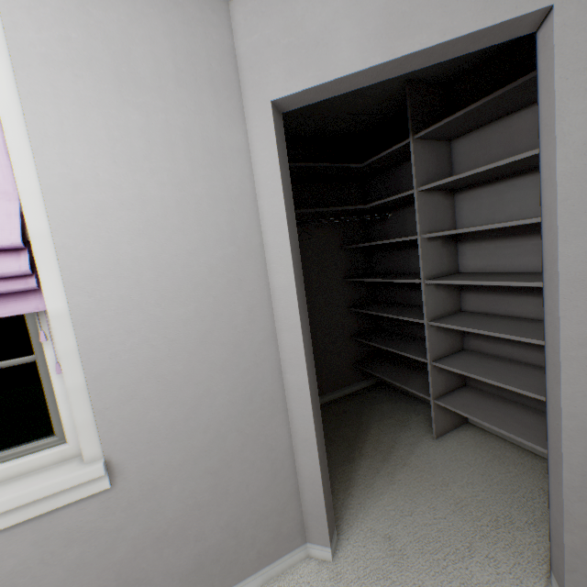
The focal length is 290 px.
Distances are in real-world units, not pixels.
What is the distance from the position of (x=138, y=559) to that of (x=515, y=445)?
2.31m

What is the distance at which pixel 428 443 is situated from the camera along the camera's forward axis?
2.16m

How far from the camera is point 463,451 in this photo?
2029 mm

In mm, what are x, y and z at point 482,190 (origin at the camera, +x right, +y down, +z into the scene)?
(1251, -681, 1938)

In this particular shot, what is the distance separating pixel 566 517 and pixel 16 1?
8.21 ft

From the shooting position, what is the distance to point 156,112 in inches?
42.3

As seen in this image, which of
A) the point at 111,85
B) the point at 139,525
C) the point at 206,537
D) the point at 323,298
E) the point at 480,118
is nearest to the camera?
the point at 111,85

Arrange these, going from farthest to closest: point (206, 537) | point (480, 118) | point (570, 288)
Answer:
point (480, 118) > point (206, 537) > point (570, 288)

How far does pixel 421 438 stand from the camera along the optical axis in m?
2.22

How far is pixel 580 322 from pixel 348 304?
208cm

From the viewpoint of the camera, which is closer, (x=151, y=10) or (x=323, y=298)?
(x=151, y=10)

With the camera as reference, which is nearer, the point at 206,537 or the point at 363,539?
the point at 206,537

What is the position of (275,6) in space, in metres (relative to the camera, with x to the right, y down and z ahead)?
(-0.07, -1.08, 1.10)

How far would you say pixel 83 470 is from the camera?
3.32 ft

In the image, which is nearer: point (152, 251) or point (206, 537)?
point (152, 251)

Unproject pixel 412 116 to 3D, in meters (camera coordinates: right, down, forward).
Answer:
(0.77, -1.15, 1.92)

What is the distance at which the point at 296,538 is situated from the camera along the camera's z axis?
1.43 meters

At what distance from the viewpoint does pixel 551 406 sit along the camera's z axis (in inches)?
42.3

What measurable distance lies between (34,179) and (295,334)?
106cm

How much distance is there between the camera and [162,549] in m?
1.17

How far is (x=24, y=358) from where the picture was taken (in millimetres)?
1030

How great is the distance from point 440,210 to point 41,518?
8.43ft

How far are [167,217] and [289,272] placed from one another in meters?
0.52
